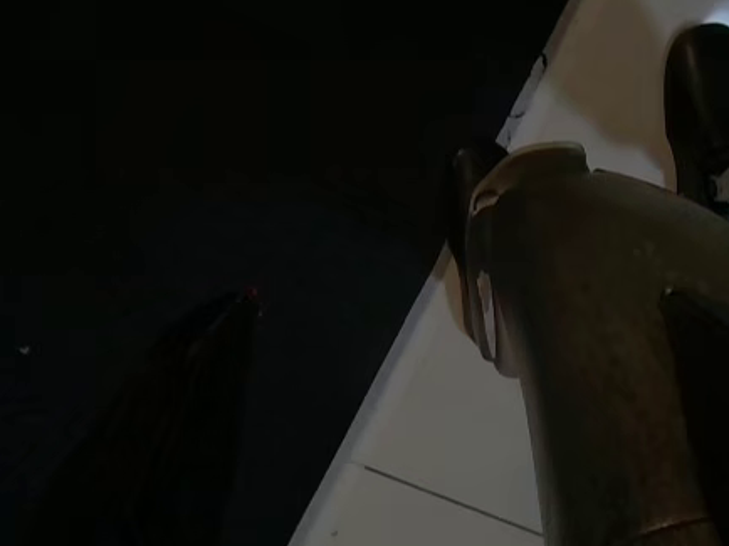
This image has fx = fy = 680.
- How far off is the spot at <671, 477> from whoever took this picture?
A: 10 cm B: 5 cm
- A: 10 cm
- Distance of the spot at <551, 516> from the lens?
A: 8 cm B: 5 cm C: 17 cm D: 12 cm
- D: 12 cm
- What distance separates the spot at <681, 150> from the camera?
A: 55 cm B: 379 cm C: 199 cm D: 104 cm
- A: 55 cm
